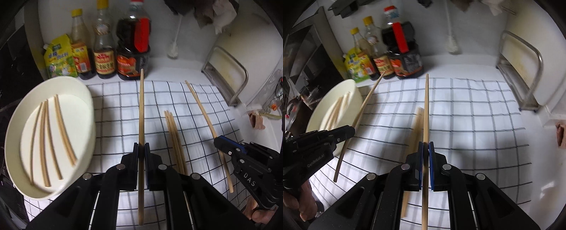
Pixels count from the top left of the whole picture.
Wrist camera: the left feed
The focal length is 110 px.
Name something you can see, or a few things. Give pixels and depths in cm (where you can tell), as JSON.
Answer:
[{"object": "checked cloth", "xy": [123, 113], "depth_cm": 26.0}, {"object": "white bowl", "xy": [88, 113]}]

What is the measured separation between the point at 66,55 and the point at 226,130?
0.576 m

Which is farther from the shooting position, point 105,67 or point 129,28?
point 105,67

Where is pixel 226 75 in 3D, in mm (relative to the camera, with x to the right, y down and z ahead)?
(325, -166, 295)

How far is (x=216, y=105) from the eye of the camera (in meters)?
0.298

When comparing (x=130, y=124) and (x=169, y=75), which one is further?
(x=169, y=75)

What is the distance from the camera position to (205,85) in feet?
1.109

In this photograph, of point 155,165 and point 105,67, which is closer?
point 155,165

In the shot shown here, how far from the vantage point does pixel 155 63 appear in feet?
1.245

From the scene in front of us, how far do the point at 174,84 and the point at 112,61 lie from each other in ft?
0.661

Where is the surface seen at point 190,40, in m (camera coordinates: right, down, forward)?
(0.187, -0.299, 0.306)

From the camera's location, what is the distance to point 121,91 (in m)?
0.282

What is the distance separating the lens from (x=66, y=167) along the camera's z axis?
0.508 ft

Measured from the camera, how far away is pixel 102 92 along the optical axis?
0.275 metres

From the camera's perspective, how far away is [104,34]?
0.205m

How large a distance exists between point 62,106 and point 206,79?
21.19 inches

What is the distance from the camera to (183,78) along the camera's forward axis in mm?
371

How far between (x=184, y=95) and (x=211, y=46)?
302 millimetres
